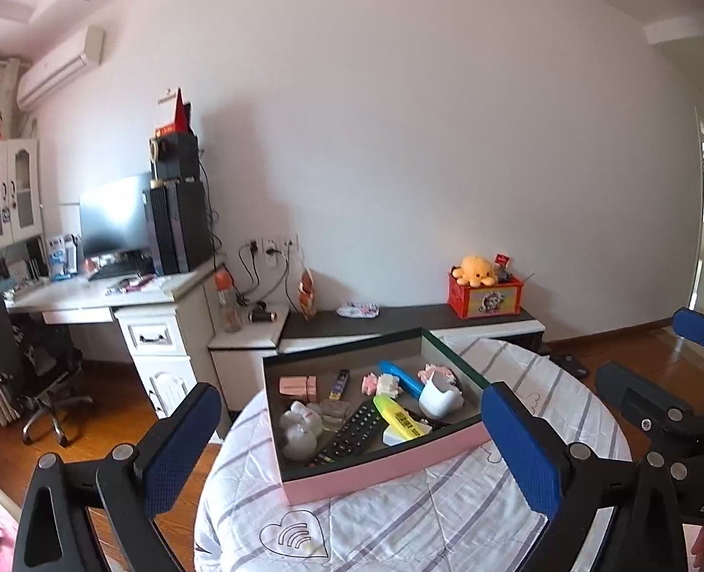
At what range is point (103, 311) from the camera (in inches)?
36.78

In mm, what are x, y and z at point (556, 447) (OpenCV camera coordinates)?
(58, 45, 66)

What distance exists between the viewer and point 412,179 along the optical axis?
1.389 m

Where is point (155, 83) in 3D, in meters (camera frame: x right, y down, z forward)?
(-1.031, -1.083, 1.158)

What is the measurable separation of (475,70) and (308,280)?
1362 mm

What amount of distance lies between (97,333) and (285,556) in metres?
2.226

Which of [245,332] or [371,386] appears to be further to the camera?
[245,332]

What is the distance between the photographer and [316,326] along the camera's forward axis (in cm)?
139.2

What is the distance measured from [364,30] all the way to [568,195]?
139.3 centimetres

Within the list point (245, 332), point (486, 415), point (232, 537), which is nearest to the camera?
point (486, 415)

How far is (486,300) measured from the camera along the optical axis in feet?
4.427

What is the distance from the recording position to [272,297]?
1.514m

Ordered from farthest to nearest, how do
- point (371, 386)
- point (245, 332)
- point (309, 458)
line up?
1. point (245, 332)
2. point (371, 386)
3. point (309, 458)

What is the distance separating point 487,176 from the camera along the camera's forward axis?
1.391m

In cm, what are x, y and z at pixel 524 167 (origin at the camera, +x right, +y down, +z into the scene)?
(89.8, -62.2, 137.7)

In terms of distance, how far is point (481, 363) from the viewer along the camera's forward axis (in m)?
0.507

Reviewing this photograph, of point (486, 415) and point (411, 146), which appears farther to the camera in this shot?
point (411, 146)

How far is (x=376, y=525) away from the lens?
0.244m

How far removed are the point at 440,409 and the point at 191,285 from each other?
1057mm

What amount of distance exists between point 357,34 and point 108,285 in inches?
64.18

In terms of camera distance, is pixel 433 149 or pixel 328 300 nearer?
pixel 433 149

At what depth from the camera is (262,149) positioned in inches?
51.83

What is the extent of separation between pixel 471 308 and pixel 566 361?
33.86 inches
